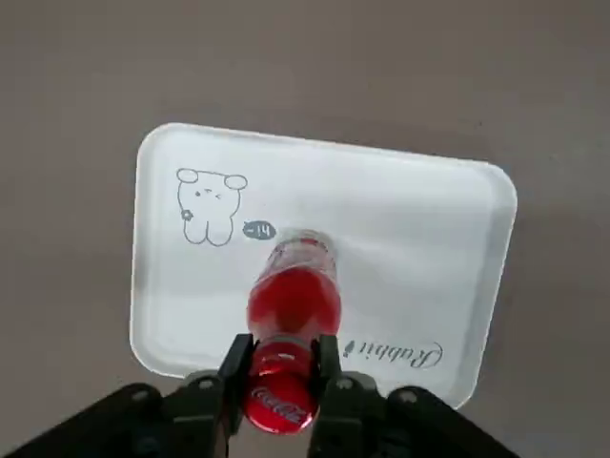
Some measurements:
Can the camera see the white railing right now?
nope
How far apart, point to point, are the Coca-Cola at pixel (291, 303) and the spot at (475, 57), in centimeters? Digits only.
24.3
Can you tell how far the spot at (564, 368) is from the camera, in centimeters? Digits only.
32.4
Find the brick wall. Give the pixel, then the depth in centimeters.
no brick wall visible
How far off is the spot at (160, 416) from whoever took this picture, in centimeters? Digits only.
10.1
